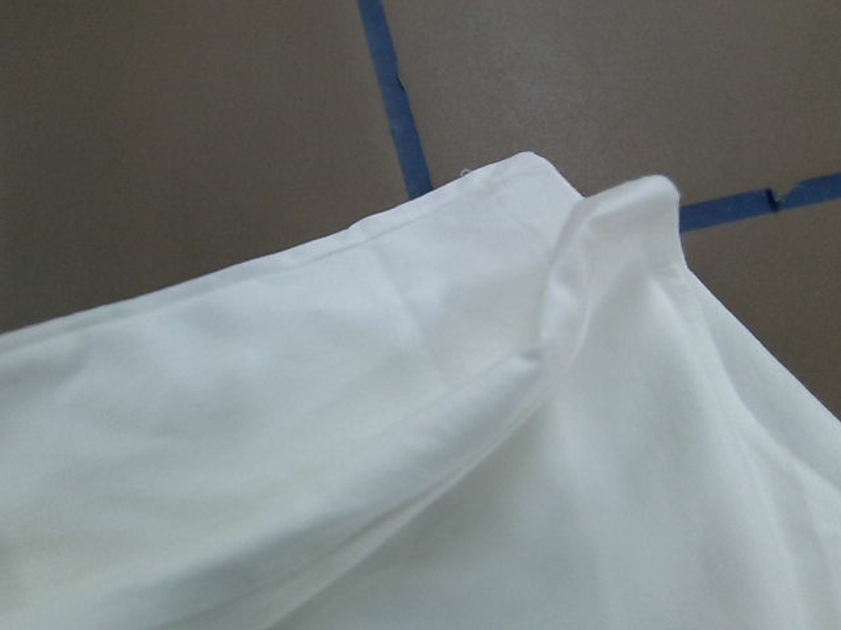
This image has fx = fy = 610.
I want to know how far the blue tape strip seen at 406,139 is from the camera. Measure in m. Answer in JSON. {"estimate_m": 0.235}
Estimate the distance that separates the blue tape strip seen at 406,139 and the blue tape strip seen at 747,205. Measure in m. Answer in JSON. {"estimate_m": 0.129}
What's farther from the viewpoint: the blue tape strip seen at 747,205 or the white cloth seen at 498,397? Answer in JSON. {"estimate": "blue tape strip"}
